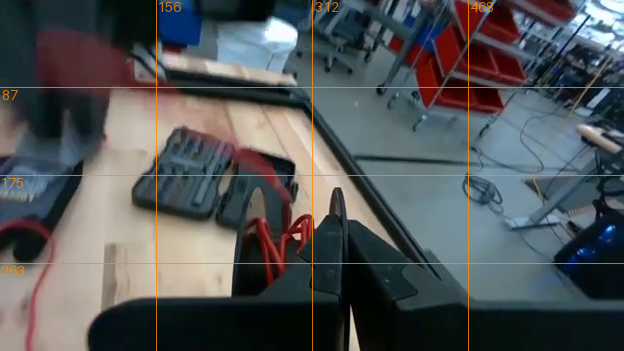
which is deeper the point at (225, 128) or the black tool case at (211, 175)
the point at (225, 128)
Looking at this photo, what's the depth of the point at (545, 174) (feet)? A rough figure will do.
approx. 11ft
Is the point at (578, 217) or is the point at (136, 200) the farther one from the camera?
the point at (578, 217)
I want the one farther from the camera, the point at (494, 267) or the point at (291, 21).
the point at (291, 21)
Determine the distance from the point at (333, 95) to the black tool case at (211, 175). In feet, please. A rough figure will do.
approx. 9ft
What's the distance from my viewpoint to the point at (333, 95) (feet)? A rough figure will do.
approx. 10ft
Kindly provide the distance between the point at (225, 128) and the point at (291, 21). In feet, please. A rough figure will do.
approx. 7ft
